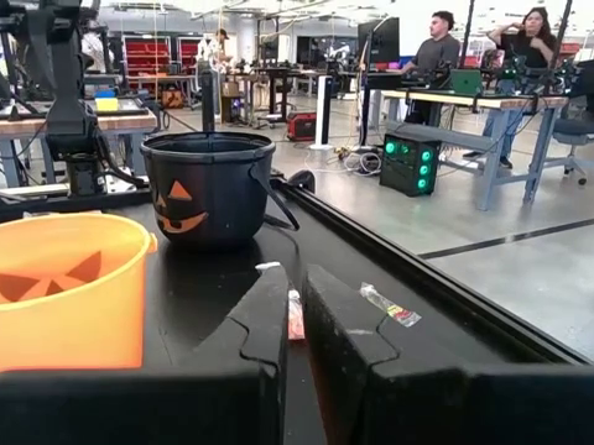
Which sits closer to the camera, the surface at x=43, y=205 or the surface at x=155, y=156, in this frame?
I'd say the surface at x=155, y=156.
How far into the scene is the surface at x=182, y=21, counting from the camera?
About 4.66 m.
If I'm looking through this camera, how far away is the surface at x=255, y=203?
About 0.51 m from the camera.
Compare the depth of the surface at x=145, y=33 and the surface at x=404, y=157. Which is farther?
I think the surface at x=145, y=33.
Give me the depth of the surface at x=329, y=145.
I'd estimate 4.87 m.
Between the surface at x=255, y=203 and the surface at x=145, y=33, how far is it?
I get 4.88 m.
